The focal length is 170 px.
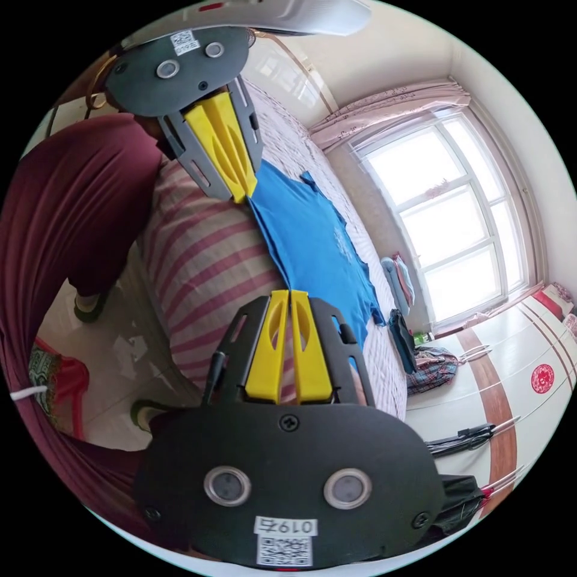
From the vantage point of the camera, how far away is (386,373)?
721 millimetres

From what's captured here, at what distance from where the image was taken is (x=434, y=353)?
6.225 ft

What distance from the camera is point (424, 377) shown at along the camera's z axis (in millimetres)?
1649

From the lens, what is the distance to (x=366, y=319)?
686 mm

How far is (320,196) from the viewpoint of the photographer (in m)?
0.850

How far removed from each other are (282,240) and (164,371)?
923 millimetres

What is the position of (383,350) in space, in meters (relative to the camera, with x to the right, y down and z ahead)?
(0.508, 0.312, 0.807)

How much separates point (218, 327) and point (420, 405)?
2606 millimetres

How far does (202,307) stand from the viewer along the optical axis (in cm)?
28.0

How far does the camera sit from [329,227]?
0.705 metres

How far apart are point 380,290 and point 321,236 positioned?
1.103m

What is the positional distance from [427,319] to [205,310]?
3.774 metres

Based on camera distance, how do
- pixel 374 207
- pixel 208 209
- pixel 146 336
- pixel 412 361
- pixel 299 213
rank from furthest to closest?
pixel 374 207 → pixel 412 361 → pixel 146 336 → pixel 299 213 → pixel 208 209

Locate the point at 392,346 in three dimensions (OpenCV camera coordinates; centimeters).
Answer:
(72.6, 38.3, 104.2)

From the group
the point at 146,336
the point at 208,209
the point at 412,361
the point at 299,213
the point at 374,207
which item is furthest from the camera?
the point at 374,207

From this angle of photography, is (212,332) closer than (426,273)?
Yes

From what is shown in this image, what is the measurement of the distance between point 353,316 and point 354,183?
3009mm

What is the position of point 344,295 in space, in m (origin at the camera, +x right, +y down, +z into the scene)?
(0.186, 0.009, 0.559)

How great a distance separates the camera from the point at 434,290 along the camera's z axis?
265.0 cm

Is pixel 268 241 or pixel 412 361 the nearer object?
pixel 268 241

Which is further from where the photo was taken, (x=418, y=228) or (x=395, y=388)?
(x=418, y=228)

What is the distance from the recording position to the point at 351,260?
2.760ft

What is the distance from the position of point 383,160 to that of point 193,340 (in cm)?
393.7
